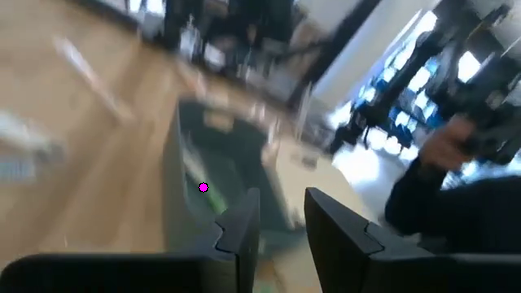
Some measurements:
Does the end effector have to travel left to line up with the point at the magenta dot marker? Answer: Yes
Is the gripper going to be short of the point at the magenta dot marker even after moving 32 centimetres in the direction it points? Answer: No
